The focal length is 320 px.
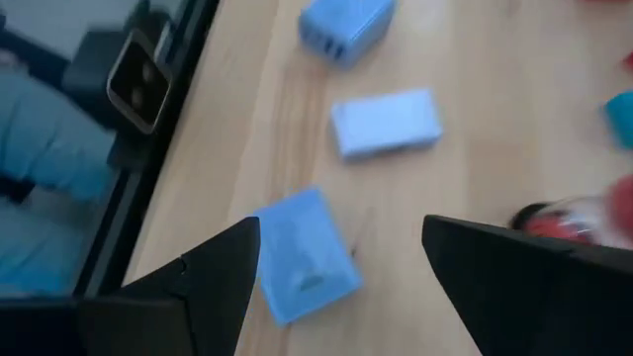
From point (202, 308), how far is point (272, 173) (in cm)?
14.0

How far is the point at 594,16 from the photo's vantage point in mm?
249

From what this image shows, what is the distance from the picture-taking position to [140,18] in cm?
19.5

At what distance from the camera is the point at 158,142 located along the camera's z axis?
0.673ft

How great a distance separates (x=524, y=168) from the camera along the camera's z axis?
20.1 cm

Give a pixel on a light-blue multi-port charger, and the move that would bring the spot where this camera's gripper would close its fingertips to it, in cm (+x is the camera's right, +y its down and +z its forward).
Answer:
(345, 25), offset (1.0, -11.7, 10.1)

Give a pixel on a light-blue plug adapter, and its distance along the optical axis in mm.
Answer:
[302,256], 156 mm

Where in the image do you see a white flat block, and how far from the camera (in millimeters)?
[386,123], 195 millimeters

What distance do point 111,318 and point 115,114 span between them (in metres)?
0.16

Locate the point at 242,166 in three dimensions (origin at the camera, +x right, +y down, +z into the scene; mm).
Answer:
(-46, -6, 203)

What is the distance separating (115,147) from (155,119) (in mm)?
31

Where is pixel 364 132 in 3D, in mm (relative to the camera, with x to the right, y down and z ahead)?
(30, -26, 193)

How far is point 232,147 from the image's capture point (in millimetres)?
208

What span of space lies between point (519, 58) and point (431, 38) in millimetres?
65

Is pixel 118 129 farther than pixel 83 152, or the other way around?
pixel 83 152

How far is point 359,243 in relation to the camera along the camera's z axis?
0.18 m

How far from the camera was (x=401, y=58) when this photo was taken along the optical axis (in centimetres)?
23.4

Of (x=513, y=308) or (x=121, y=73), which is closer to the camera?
(x=513, y=308)

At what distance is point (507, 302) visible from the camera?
0.222 ft

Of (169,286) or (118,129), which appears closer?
(169,286)
